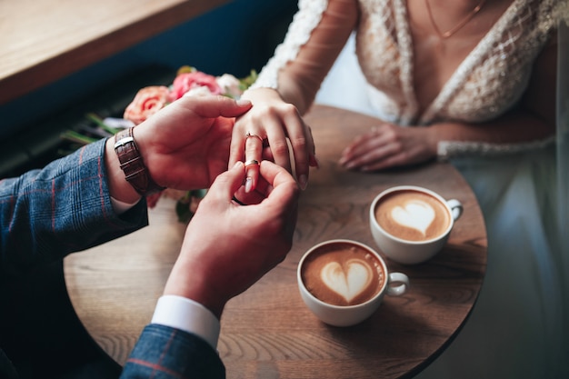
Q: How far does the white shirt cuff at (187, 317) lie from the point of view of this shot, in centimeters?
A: 58.1 centimeters
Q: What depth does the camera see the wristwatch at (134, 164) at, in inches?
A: 28.5 inches
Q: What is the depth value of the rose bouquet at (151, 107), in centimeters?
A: 78.1 centimeters
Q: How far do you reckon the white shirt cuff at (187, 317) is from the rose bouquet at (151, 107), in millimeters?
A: 300 millimeters
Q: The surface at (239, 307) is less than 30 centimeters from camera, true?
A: no
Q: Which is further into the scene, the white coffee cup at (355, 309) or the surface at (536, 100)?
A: the surface at (536, 100)
